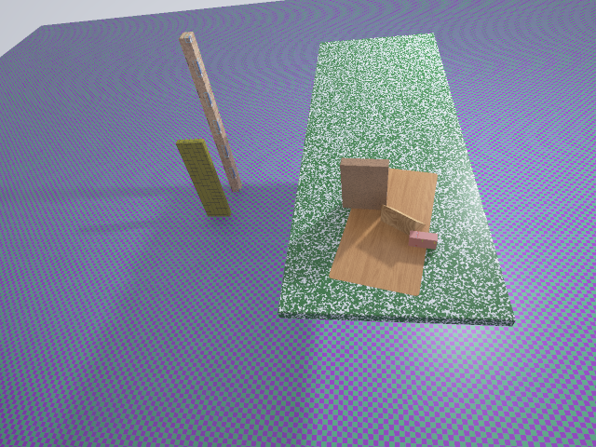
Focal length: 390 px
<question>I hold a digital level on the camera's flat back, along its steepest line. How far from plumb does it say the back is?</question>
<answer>47°</answer>
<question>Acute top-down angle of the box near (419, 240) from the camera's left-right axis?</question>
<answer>16°</answer>
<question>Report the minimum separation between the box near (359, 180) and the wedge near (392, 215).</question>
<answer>9 millimeters</answer>
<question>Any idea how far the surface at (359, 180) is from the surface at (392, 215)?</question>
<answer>123 millimeters</answer>
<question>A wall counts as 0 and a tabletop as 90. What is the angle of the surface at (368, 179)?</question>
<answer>0°</answer>
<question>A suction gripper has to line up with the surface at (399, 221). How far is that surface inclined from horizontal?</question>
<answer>90°</answer>
